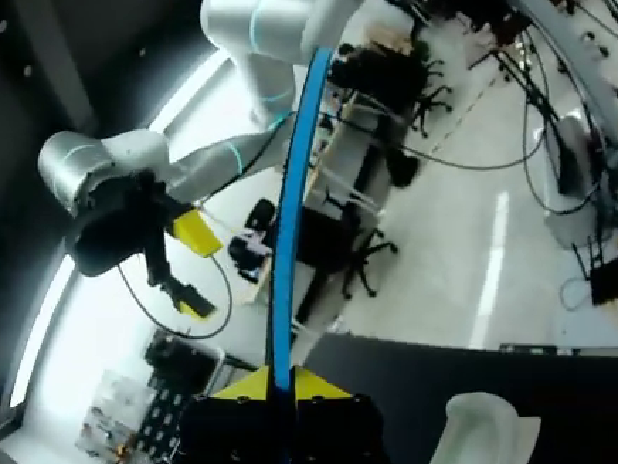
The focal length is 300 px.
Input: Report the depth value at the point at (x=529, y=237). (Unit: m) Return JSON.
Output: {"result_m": 1.14}
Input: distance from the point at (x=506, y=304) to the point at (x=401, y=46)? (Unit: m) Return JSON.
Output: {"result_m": 3.13}
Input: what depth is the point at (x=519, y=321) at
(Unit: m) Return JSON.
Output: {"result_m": 0.98}
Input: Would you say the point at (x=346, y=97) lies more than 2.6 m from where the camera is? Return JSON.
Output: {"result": true}
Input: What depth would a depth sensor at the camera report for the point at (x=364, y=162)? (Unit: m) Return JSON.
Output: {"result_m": 3.90}
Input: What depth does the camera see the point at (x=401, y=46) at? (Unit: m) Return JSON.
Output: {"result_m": 2.95}
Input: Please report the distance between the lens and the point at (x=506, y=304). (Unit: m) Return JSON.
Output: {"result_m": 1.10}
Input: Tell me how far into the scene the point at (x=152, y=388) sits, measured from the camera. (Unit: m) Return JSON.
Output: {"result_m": 2.19}
